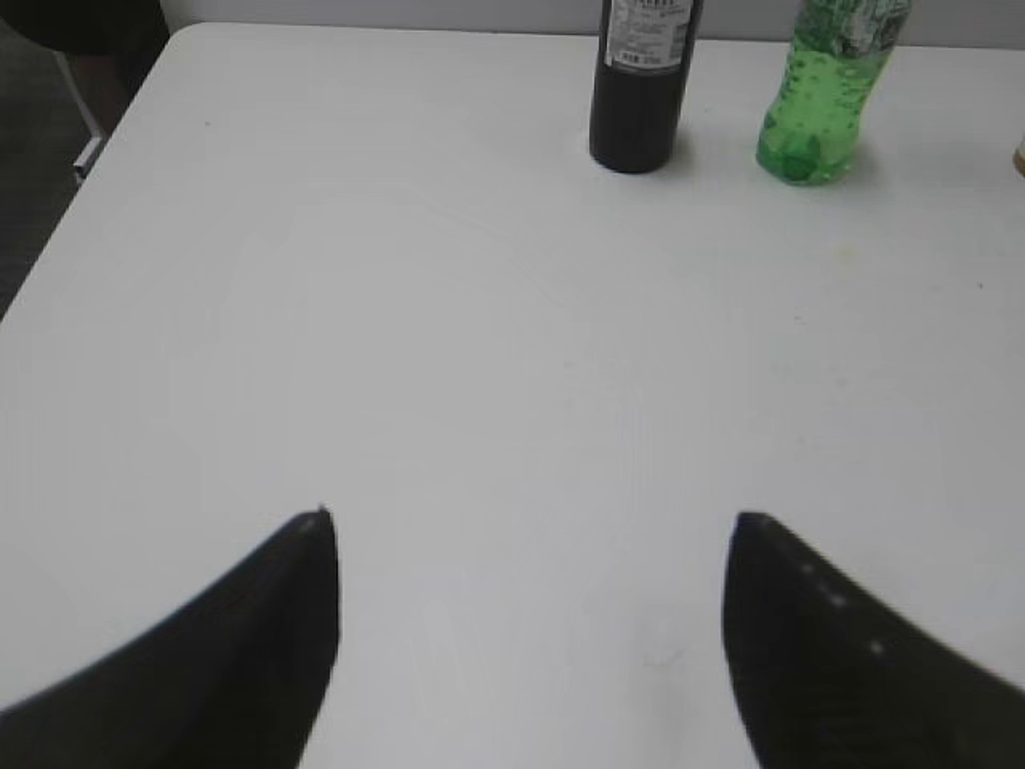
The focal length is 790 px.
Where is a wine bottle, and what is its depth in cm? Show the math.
Pixel: (641, 82)
Endpoints: (595, 80), (684, 89)
Size in pixels = √((684 − 595)² + (89 − 80)²) = 89 px
Physical size ≈ 5.6 cm
Distance from the camera = focal length × physical size ÷ size in pixels = 790 × 5.6 ÷ 89 = 49.7 cm
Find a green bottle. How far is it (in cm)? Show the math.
Pixel: (825, 88)
Endpoints: (785, 70), (869, 98)
Size in pixels = √((869 − 785)² + (98 − 70)²) = 89 px
Physical size ≈ 5.3 cm
Distance from the camera = focal length × physical size ÷ size in pixels = 790 × 5.3 ÷ 89 = 47.0 cm
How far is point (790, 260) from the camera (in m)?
0.488
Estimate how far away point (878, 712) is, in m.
0.074
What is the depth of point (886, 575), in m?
0.358
